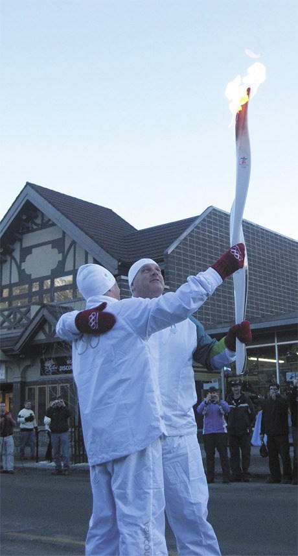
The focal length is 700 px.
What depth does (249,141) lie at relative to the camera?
4.61 m

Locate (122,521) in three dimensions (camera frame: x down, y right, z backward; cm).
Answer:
(122, -14, -353)

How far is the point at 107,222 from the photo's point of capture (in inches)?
1055

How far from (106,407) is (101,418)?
0.24 feet

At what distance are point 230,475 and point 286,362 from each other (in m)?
7.33

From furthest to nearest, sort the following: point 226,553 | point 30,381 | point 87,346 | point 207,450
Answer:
point 30,381 > point 207,450 > point 226,553 > point 87,346

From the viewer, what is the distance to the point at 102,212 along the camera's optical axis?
1103 inches

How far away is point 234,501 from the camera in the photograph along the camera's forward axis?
9.11 meters

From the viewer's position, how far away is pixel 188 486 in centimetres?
394

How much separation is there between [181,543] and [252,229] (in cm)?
2305

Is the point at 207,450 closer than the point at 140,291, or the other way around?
the point at 140,291

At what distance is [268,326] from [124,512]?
15923mm

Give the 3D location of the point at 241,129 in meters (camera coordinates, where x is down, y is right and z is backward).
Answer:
(-0.99, 0.62, -4.69)

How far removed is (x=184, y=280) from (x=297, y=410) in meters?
11.9

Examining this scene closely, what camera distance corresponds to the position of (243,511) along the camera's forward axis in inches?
320

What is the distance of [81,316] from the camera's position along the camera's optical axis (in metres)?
3.93

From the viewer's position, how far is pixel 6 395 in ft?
89.2

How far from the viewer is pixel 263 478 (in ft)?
42.1

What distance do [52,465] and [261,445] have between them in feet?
18.8

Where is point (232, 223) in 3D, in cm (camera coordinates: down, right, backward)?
(-35, 54, -452)

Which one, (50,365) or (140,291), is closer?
(140,291)

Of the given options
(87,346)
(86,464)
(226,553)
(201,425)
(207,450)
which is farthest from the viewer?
(201,425)

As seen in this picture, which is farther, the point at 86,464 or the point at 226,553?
the point at 86,464
